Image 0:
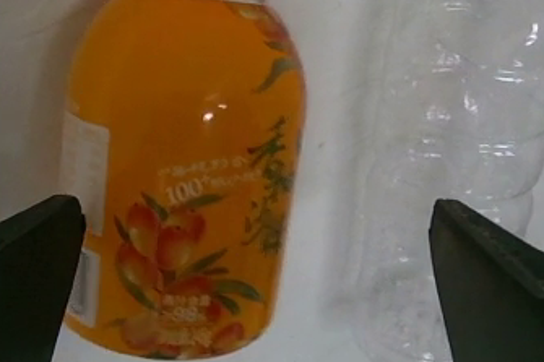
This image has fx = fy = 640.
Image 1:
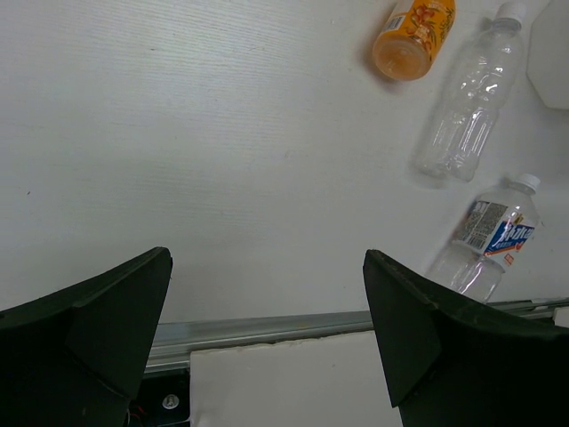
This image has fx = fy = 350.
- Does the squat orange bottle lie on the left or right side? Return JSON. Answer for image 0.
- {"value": "left"}
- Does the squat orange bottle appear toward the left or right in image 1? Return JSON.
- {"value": "right"}
